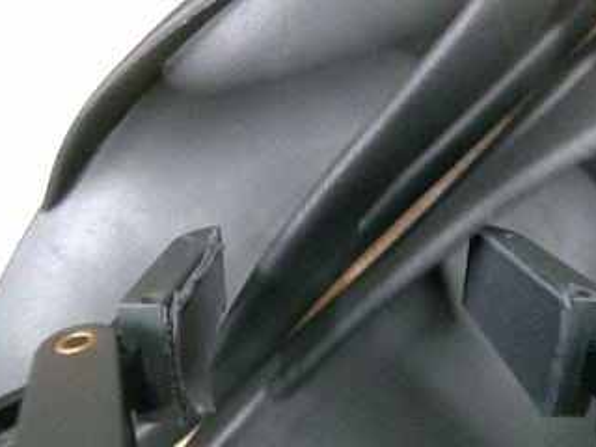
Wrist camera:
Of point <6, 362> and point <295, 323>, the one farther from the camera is point <6, 362>.
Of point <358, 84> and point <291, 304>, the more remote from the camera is point <358, 84>.
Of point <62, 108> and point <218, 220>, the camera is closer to point <218, 220>.
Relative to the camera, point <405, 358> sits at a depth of 0.118 meters.
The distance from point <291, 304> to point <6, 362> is 0.113 meters.
